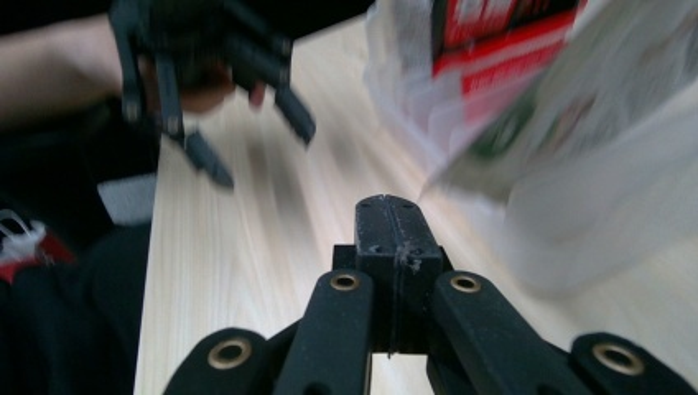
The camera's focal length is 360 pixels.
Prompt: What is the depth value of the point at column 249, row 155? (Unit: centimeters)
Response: 35.0 cm.

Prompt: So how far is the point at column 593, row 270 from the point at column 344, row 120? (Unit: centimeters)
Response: 23.9 cm.

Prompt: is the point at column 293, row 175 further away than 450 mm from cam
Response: No.

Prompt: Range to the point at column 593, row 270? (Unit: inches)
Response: 7.3 in.

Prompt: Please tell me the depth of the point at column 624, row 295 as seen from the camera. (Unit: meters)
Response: 0.178 m.

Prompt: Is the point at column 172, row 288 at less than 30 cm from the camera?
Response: Yes.

